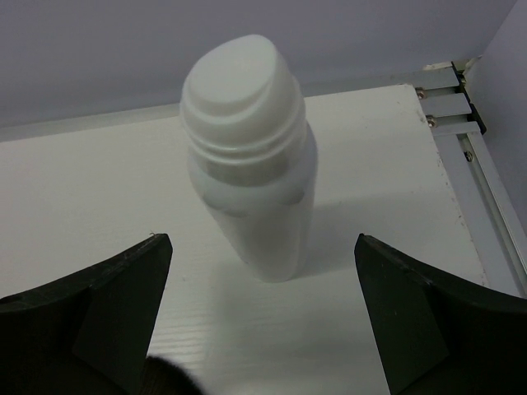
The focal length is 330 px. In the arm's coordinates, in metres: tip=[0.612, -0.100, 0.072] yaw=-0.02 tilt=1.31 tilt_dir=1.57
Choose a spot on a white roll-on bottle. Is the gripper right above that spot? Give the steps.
White roll-on bottle: at (255, 181)
Going straight down, the gripper lands at: (260, 241)
Offset right in the picture: about 0.004 m
Offset up in the picture: about -0.003 m
Picture right, in the arm's axes = (cos(yaw), sin(yaw)) = (cos(-0.02), sin(-0.02)) = (1.000, -0.020)
Picture up, in the arm's axes = (-sin(yaw), cos(yaw)) = (0.020, 1.000)
Move = offset right * picture right + offset up * picture up = 0.004 * (1.000, -0.020) + (-0.003) * (0.020, 1.000) = (0.004, -0.003) m
New position = tip + move = (0.612, -0.100) + (0.004, -0.003) = (0.616, -0.103) m
Length of the move = sqrt(0.004^2 + (-0.003)^2) = 0.005 m
Lined up (within 0.02 m)? 0.005 < 0.02, so yes
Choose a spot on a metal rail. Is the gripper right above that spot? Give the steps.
Metal rail: at (443, 79)
Going straight down, the gripper lands at: (260, 241)
Offset right in the picture: about 0.152 m
Offset up in the picture: about 0.168 m
Picture right, in the arm's axes = (cos(yaw), sin(yaw)) = (cos(-0.02), sin(-0.02)) = (1.000, -0.020)
Picture up, in the arm's axes = (-sin(yaw), cos(yaw)) = (0.020, 1.000)
Move = offset right * picture right + offset up * picture up = 0.152 * (1.000, -0.020) + 0.168 * (0.020, 1.000) = (0.155, 0.165) m
New position = tip + move = (0.612, -0.100) + (0.155, 0.165) = (0.767, 0.065) m
Length of the move = sqrt(0.155^2 + 0.165^2) = 0.226 m
Lined up (within 0.02 m)? 0.226 >= 0.02, so no
